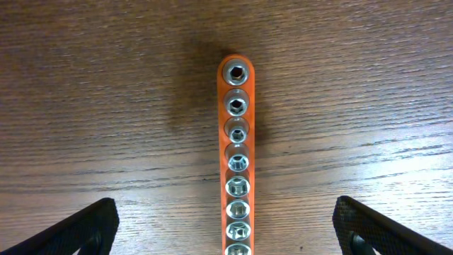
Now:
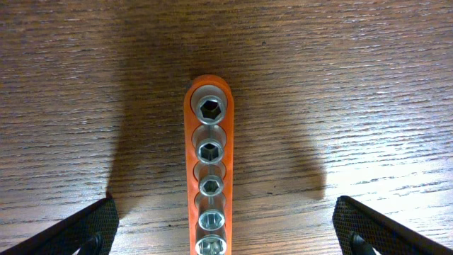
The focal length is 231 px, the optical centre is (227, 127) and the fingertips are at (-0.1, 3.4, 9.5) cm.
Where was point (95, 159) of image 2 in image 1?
[150, 122]
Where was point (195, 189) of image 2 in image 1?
[225, 142]
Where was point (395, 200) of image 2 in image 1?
[399, 161]
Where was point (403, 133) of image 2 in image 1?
[401, 100]
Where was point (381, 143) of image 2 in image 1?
[382, 109]
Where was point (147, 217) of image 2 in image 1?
[187, 171]
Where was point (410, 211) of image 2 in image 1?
[415, 173]
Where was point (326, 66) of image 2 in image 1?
[329, 43]
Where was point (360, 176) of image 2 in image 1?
[364, 138]
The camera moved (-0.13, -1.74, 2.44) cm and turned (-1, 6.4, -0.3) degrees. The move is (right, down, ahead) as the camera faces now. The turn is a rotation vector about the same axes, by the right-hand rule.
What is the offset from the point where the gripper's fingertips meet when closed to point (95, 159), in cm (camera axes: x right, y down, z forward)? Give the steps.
In image 1: (150, 122)
Lens distortion: small
With the camera's turn undone = (150, 122) rotated by (1, -6.4, 0.3) degrees = (120, 117)
Disparity in y = 117 - 159 = -42 px
Pixels from centre = 117 - 127 = -10 px
Depth = (focal length * move down - pixels from centre * move ahead) / disparity = (231 * (-1.74) - (-10) * 2.44) / (-42) = (-401.94 - (-24.4)) / (-42) = -377.54 / (-42) = 9.0 cm
Right of the camera = (x - centre x) * depth / focal length = (95 - 227) * 9.0 / 231 = -5.1 cm
Down from the camera = (y - centre y) * depth / focal length = (159 - 127) * 9.0 / 231 = 1.2 cm
From the fingertips = (right, down, depth) - fingertips = (-5.1, 1.2, 9.0) - (-0.1, 3.4, 9.5) = (-5.0, -2.2, -0.5) cm
Between the fingers? no
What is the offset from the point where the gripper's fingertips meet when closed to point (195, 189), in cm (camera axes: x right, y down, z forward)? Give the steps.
In image 1: (225, 142)
Lens distortion: small
With the camera's turn undone = (225, 142) rotated by (1, -6.4, 0.3) degrees = (199, 138)
Disparity in y = 138 - 189 = -51 px
Pixels from centre = 138 - 127 = 11 px
Depth = (focal length * move down - pixels from centre * move ahead) / disparity = (231 * (-1.74) - 11 * 2.44) / (-51) = (-401.94 - 26.84) / (-51) = -428.78 / (-51) = 8.4 cm
Right of the camera = (x - centre x) * depth / focal length = (195 - 227) * 8.4 / 231 = -1.2 cm
Down from the camera = (y - centre y) * depth / focal length = (189 - 127) * 8.4 / 231 = 2.3 cm
From the fingertips = (right, down, depth) - fingertips = (-1.2, 2.3, 8.4) - (-0.1, 3.4, 9.5) = (-1.1, -1.1, -1.1) cm
Between the fingers? maybe
